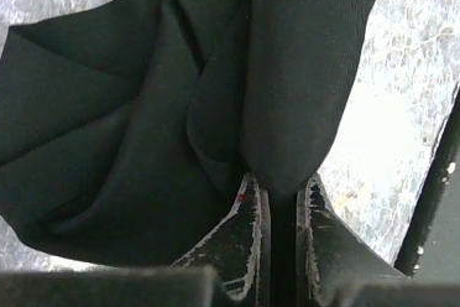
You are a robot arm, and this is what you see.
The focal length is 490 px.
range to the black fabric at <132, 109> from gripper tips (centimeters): 5.1
